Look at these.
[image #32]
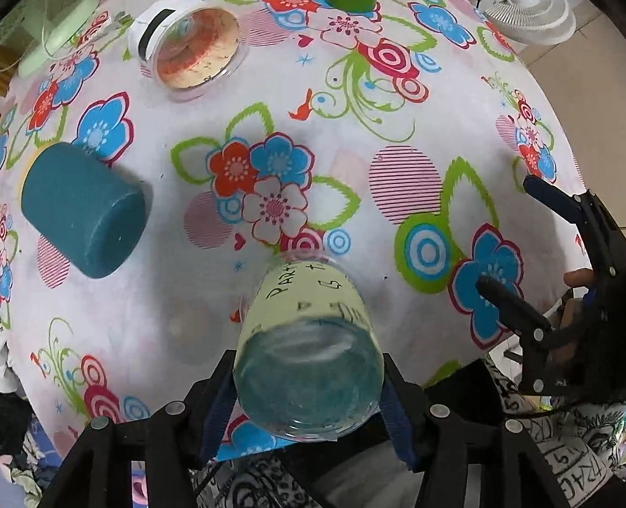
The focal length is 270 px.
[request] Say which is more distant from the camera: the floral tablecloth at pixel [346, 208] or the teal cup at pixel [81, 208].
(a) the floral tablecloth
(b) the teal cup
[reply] (a)
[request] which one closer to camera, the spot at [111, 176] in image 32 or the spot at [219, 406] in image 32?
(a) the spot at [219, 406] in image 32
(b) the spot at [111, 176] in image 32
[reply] (a)
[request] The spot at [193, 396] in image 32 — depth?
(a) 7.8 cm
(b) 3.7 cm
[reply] (a)
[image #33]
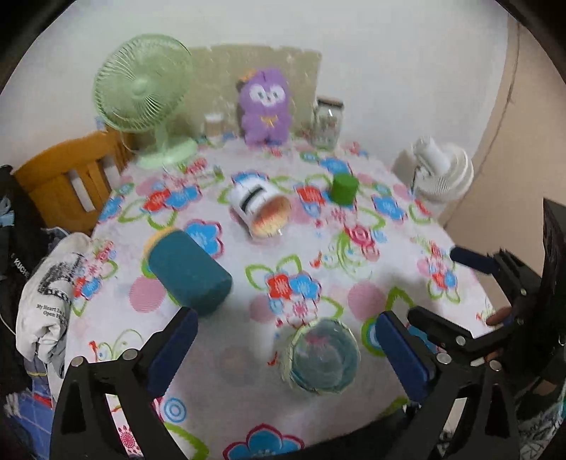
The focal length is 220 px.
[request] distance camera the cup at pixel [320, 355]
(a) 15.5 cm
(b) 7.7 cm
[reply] (a)
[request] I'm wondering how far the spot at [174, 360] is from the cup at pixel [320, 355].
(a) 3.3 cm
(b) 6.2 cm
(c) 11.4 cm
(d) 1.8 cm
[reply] (c)
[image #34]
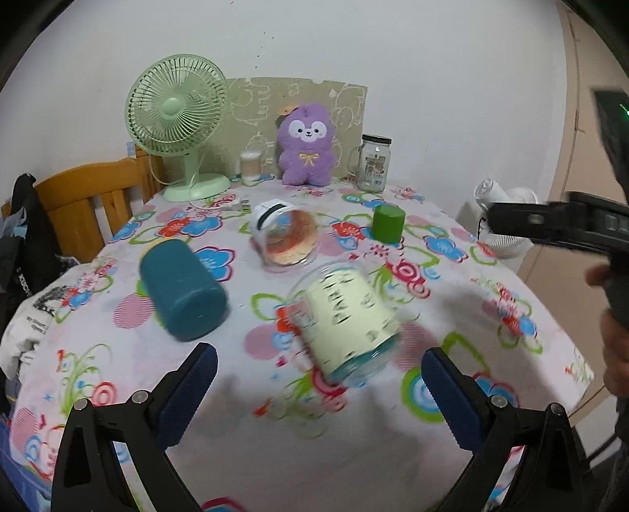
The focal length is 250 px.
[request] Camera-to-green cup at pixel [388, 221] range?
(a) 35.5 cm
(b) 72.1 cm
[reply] (a)
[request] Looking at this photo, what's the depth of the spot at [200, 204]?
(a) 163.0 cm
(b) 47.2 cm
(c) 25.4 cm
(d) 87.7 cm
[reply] (b)
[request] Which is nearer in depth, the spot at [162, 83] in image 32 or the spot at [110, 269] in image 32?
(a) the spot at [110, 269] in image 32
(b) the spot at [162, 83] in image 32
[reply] (a)
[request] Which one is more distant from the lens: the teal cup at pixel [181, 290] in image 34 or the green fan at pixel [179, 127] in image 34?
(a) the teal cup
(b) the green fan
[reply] (b)
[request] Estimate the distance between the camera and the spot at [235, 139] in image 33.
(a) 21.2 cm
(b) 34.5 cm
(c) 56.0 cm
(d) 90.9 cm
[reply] (c)
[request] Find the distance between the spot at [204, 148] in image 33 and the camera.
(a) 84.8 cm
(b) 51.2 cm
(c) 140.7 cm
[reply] (b)
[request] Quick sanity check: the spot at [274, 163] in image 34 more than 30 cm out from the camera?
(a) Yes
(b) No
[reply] (a)
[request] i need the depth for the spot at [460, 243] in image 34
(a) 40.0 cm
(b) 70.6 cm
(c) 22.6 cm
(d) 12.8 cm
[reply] (a)
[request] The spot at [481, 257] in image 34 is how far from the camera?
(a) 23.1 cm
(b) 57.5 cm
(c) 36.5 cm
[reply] (c)
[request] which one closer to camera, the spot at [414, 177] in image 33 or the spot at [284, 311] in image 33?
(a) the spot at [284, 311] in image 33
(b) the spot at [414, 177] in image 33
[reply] (a)
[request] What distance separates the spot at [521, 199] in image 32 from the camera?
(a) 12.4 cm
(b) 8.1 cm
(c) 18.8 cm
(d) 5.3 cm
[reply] (c)
